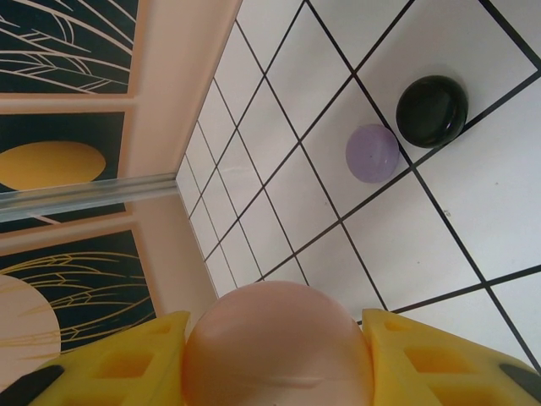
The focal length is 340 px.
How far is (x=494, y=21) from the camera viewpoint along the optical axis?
203mm

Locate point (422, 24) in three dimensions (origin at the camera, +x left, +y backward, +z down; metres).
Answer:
(-0.110, -0.239, -0.131)

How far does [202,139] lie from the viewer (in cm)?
58.9

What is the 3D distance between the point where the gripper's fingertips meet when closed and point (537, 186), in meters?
0.20

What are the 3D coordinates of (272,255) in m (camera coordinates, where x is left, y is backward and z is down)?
(-0.003, -0.467, 0.069)

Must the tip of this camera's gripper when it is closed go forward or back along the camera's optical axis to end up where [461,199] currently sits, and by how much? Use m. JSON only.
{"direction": "forward", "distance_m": 0.146}

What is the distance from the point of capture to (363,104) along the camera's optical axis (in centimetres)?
29.4

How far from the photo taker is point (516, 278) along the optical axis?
0.22 meters

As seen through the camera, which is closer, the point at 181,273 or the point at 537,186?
the point at 537,186

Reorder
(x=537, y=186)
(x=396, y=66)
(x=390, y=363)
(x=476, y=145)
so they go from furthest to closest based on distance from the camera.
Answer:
(x=396, y=66) > (x=476, y=145) > (x=537, y=186) > (x=390, y=363)

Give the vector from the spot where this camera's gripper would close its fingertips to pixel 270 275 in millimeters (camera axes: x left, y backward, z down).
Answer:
(1, -387, 64)

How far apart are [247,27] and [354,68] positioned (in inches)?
7.46

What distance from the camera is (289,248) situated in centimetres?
43.0

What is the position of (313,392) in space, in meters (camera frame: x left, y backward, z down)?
(-0.009, -0.070, 0.039)

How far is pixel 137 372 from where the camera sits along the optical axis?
64mm

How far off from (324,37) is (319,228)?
7.68 inches

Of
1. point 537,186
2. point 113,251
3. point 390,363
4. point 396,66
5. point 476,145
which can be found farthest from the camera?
point 113,251

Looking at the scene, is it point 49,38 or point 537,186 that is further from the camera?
point 49,38

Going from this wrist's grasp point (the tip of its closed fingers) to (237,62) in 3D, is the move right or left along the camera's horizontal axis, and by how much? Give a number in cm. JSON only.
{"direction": "left", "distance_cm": 4.7}

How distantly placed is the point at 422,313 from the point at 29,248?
68.2cm

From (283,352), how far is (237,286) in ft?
1.72

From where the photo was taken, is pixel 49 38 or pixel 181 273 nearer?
pixel 49 38

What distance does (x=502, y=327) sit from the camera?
231mm

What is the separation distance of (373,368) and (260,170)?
383 millimetres

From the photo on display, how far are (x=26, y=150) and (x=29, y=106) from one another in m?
0.11

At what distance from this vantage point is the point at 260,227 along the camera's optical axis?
1.571 ft

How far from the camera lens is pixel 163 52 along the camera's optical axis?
48.1 cm
